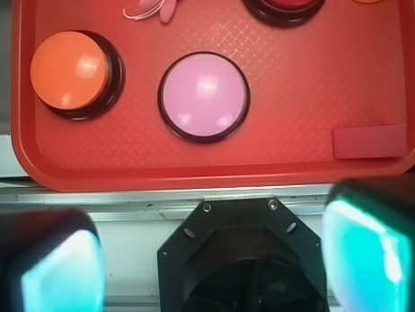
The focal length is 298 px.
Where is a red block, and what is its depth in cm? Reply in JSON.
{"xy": [371, 142], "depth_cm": 28.5}
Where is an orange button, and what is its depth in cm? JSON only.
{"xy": [70, 71], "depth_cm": 25.7}
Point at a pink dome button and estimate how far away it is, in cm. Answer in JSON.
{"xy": [204, 94], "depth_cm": 26.0}
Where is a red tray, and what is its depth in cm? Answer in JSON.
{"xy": [302, 135], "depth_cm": 29.2}
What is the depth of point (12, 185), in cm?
28.8
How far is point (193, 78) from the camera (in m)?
0.261
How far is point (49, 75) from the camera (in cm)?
25.7
